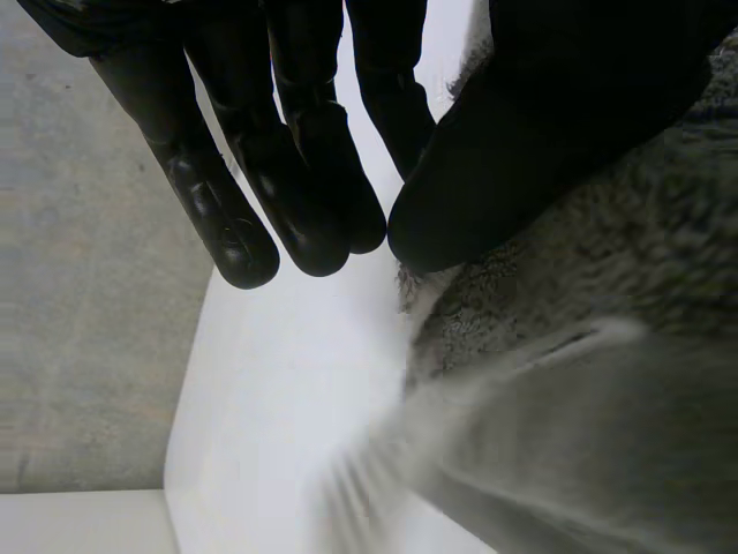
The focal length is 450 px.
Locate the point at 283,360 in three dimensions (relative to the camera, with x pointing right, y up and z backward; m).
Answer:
(-0.060, -0.055, -0.312)

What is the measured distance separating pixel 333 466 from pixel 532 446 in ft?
0.412

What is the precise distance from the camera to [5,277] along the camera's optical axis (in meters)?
0.438

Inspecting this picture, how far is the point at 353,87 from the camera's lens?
307 millimetres

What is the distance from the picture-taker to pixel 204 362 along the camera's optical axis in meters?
0.479

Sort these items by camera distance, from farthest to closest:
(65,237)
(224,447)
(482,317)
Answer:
(65,237), (224,447), (482,317)

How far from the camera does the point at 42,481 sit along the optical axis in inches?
18.71

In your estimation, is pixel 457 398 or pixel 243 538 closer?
pixel 457 398

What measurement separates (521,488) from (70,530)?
0.467 metres

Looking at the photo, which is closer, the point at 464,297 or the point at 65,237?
the point at 464,297

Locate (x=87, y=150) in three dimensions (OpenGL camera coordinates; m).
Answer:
(-0.290, 0.134, -0.460)

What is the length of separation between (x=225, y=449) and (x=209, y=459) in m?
0.042

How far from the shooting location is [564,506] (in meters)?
0.125

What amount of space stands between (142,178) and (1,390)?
25.5 centimetres

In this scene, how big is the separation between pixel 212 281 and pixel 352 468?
14.43 inches

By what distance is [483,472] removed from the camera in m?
0.152

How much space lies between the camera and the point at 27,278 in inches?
17.61

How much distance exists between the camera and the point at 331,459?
0.775 feet

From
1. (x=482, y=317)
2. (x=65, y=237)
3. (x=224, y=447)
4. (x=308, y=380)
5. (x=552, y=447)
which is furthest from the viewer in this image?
(x=65, y=237)

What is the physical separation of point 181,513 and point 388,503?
13.45 inches

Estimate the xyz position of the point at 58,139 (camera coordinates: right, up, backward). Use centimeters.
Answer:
(-31.0, 14.1, -44.6)

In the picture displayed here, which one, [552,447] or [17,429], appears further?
[17,429]

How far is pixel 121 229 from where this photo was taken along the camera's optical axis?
1.592 feet
